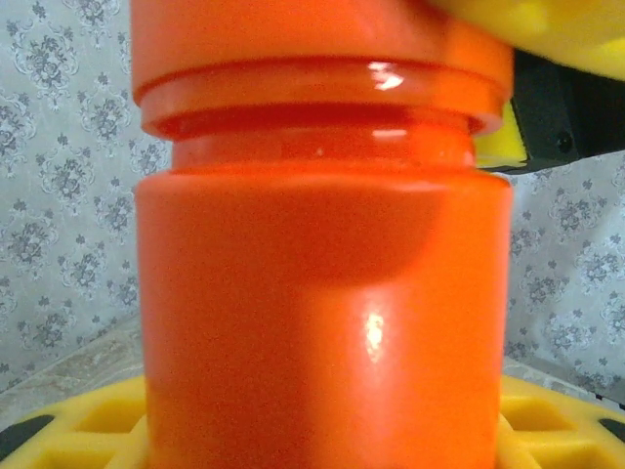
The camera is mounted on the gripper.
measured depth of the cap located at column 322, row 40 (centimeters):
4.1
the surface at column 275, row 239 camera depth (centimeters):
4.4
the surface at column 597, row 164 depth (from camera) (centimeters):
51.3
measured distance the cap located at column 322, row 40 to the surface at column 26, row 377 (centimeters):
60.4
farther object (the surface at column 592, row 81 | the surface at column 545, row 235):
surface at column 545, row 235
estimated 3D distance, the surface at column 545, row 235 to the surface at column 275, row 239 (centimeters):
63.4
